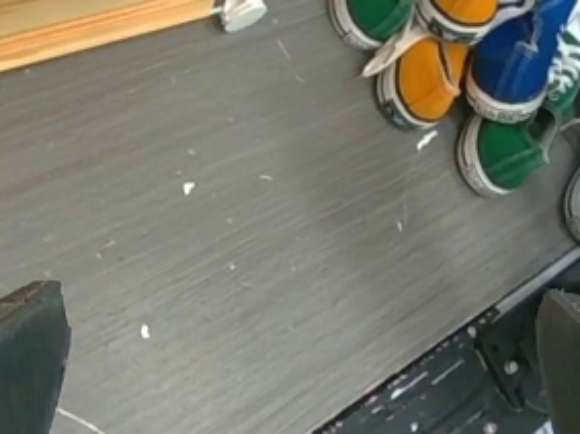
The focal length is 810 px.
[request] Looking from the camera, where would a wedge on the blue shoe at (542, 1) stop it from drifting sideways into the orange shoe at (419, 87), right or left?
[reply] Left.
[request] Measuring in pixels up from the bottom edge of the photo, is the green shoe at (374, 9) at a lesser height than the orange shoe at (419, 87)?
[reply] No.
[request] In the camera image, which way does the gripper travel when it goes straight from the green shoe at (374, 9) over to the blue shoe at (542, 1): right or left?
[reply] Right.
